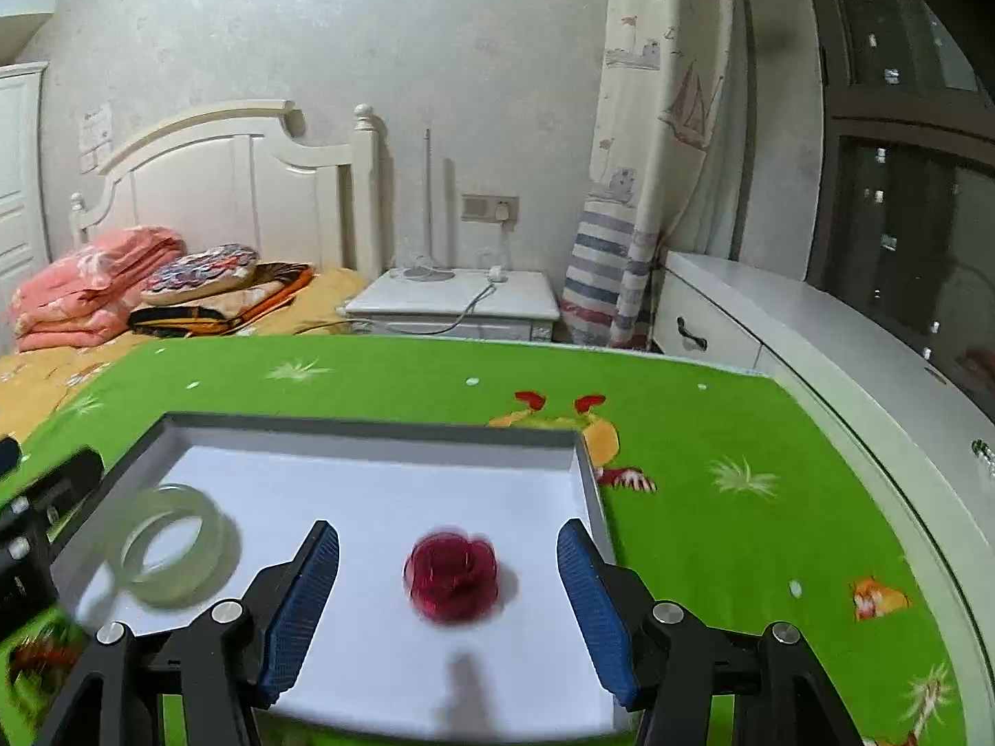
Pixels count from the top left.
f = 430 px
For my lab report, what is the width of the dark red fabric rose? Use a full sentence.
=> Measured across, the dark red fabric rose comes to 4.0 centimetres.
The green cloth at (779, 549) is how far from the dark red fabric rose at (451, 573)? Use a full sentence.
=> In the real scene, the dark red fabric rose at (451, 573) and the green cloth at (779, 549) are separated by 20.5 centimetres, point to point.
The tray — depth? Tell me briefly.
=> From the lens, the tray is about 15.4 centimetres away.
